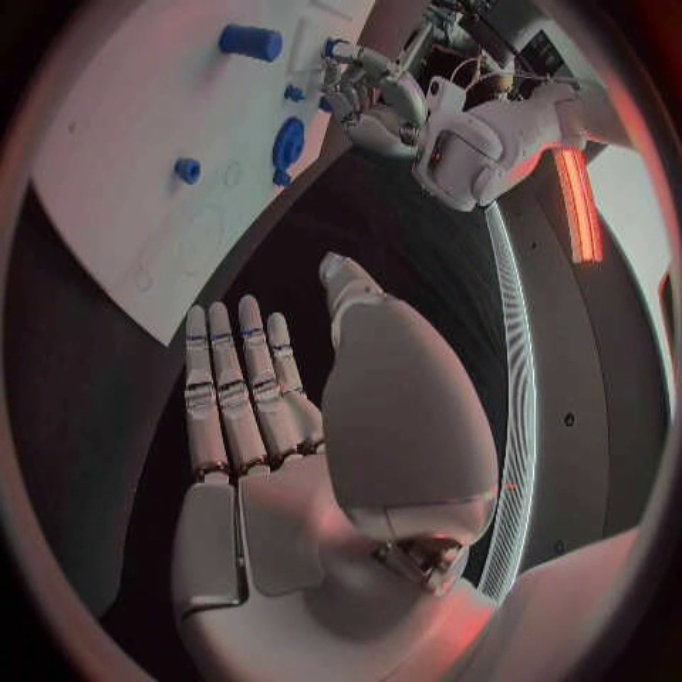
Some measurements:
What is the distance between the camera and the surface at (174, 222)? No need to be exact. Roughly 11 cm.
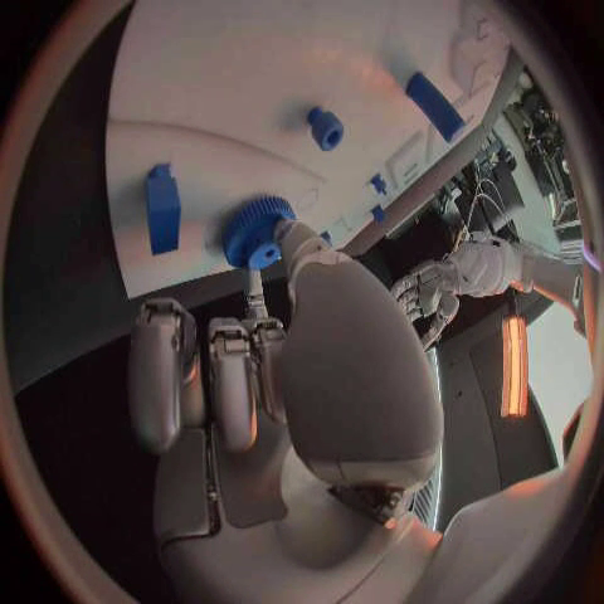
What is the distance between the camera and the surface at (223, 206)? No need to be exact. Roughly 10 cm.
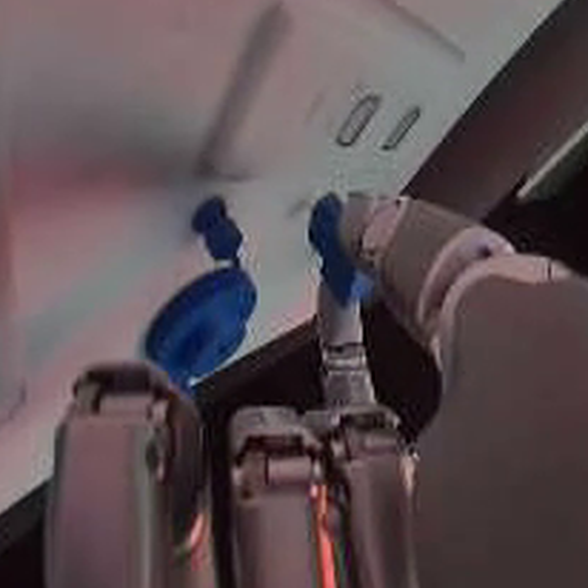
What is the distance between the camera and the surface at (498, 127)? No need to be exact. Roughly 28 cm.
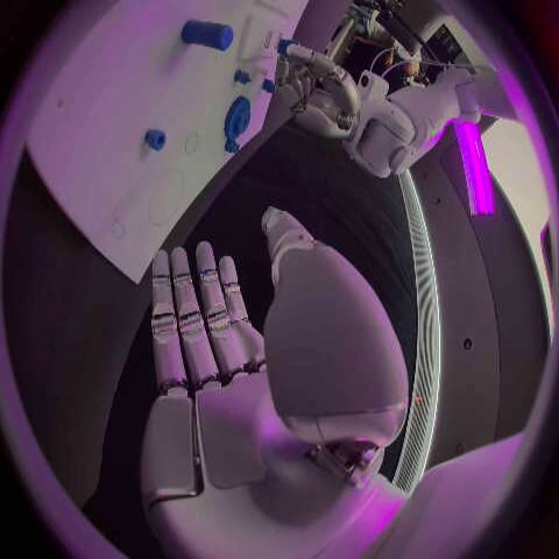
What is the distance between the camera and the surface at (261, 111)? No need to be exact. Roughly 27 cm.
